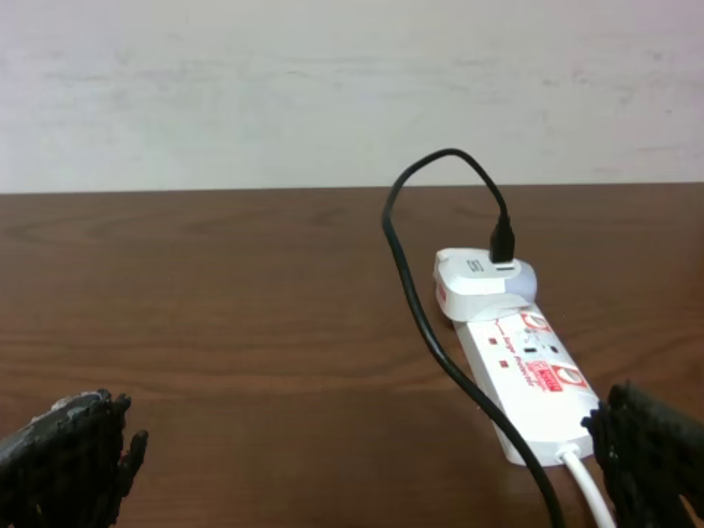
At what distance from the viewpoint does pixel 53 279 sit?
437mm

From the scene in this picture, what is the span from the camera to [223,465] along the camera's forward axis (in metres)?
0.271

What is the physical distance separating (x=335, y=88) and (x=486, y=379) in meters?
0.386

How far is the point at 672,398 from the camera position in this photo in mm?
317

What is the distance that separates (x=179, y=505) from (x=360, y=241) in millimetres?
298

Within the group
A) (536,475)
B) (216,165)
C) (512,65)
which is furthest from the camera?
(216,165)

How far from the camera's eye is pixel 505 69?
55.1cm

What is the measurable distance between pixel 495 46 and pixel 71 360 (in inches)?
20.57

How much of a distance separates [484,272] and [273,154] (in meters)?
0.348

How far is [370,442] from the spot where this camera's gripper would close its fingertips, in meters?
0.202

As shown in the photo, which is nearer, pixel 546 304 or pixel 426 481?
pixel 426 481

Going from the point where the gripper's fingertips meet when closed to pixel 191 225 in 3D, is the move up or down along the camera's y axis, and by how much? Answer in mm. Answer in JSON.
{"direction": "up", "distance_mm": 77}

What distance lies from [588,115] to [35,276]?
637 mm

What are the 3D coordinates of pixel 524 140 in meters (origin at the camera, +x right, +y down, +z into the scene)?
(0.217, -0.156, 0.598)

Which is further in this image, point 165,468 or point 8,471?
point 165,468

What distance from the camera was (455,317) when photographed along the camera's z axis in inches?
13.83

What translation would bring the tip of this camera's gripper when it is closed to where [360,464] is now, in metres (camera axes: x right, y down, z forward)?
(0.005, 0.080, 0.176)

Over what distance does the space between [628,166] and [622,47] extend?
6.06 inches

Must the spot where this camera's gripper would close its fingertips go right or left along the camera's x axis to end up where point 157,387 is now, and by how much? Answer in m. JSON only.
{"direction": "left", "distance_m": 0.131}

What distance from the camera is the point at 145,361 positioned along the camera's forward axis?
0.345 meters

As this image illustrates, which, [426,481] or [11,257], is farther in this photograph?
[11,257]

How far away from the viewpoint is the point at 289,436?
0.288 meters

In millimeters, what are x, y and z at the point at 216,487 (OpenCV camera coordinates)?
(-74, 122, 260)

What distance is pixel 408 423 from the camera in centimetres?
29.5

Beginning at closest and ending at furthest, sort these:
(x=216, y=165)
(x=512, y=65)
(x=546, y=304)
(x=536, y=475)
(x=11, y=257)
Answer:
(x=536, y=475) → (x=546, y=304) → (x=11, y=257) → (x=512, y=65) → (x=216, y=165)

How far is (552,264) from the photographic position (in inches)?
18.10

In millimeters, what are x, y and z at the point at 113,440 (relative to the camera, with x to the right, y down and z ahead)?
(-46, 34, 91)
